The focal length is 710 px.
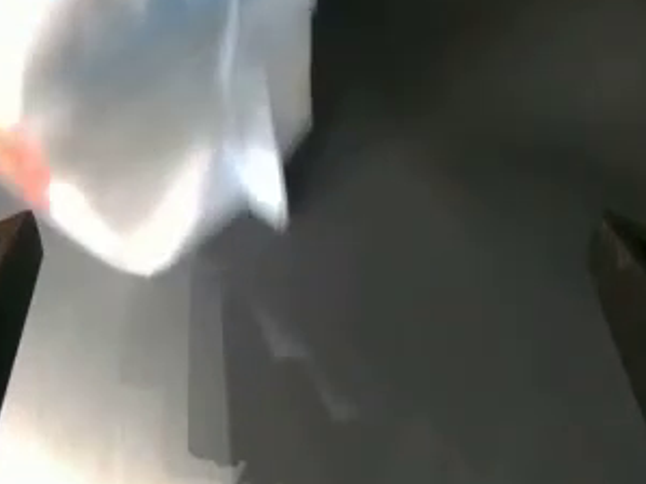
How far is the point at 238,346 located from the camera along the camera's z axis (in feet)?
0.599

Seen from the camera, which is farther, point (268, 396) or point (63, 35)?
point (268, 396)

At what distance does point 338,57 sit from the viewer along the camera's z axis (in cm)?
20.4

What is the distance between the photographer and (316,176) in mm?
195

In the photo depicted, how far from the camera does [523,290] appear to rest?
0.620 ft

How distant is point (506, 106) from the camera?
20.2cm

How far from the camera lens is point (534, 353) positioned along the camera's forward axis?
18.5 cm

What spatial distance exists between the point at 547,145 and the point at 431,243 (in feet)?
0.137

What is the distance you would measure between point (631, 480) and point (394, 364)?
0.203 feet

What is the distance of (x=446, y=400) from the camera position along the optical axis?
7.12 inches

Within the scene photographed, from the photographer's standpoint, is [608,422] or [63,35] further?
[608,422]

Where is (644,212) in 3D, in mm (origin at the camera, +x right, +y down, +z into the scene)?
(83, -7, 198)

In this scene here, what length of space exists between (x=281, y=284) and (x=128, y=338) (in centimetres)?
4.3

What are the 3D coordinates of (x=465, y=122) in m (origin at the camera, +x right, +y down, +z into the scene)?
(0.038, -0.032, 0.200)

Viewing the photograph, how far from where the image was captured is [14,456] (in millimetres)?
177

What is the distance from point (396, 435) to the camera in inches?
7.01

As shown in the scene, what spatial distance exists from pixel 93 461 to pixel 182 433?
0.94 inches

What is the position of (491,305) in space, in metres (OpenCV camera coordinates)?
(0.042, 0.016, 0.188)

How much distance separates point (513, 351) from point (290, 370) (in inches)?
2.20

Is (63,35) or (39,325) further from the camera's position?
(39,325)

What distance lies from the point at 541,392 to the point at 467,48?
0.095m
